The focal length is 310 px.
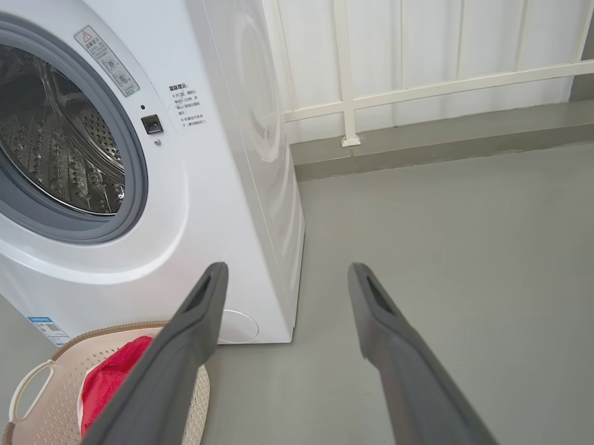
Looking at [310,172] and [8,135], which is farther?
[310,172]

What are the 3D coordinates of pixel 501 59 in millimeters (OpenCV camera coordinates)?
(754, -603, 1149)

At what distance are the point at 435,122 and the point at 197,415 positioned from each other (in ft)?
4.361

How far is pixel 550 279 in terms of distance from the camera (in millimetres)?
636

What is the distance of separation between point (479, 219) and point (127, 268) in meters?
0.853

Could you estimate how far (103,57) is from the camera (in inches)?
13.34

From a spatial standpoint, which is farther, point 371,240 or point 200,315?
point 371,240

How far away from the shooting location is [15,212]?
0.483 m

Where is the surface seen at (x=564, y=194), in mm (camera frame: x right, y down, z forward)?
(719, -76, 847)

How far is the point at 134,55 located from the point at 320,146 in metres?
1.002

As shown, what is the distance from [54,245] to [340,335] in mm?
568

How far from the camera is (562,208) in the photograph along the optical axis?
80.4 centimetres

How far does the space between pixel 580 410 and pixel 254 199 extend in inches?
21.96

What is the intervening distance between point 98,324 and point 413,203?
89.6cm

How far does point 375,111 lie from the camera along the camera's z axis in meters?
1.305

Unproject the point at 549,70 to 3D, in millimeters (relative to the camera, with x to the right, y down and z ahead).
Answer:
(902, -545, 1109)

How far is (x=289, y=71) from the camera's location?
1.162 m

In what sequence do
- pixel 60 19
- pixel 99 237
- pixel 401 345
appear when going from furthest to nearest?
pixel 99 237, pixel 60 19, pixel 401 345

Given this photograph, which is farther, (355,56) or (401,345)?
(355,56)

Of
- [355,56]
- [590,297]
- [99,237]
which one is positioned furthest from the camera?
[355,56]

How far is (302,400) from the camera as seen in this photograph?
520 mm

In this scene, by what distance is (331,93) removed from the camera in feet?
3.957

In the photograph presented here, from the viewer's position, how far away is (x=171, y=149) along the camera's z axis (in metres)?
0.401
